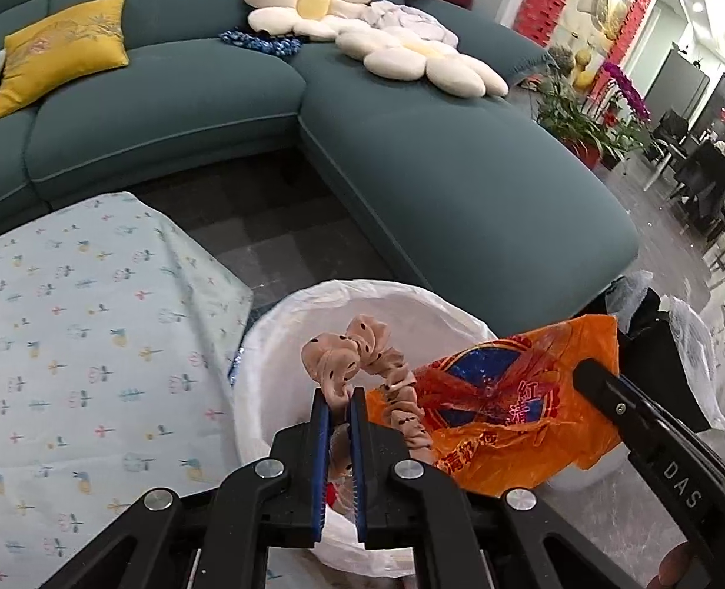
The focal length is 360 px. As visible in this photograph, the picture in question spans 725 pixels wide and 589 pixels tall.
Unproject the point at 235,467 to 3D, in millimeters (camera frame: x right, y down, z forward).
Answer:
(-93, 128, 235)

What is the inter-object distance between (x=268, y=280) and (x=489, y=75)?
0.838 metres

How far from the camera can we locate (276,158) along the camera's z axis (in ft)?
3.803

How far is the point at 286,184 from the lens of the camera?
1.108 metres

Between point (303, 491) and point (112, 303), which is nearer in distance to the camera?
point (303, 491)

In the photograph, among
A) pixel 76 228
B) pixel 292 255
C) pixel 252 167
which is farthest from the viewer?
pixel 252 167

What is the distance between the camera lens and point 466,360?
0.178m

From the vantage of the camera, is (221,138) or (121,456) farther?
(221,138)

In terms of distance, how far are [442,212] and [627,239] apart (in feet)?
1.984

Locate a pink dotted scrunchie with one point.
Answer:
(358, 360)

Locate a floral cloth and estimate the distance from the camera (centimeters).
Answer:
[43,368], 22.6 centimeters

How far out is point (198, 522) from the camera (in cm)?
6.1

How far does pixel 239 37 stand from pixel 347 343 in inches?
42.61

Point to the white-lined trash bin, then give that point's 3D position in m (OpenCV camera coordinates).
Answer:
[278,316], at (-0.067, 0.017, 0.285)

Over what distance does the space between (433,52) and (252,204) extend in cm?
70.9

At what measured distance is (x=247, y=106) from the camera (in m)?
0.738

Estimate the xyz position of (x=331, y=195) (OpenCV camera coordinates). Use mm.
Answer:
(-96, -315, 1124)

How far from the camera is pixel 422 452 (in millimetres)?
135

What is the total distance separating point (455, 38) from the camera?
112.3cm

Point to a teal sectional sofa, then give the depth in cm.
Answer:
[396, 169], 62.7 cm

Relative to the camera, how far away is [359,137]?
0.684m
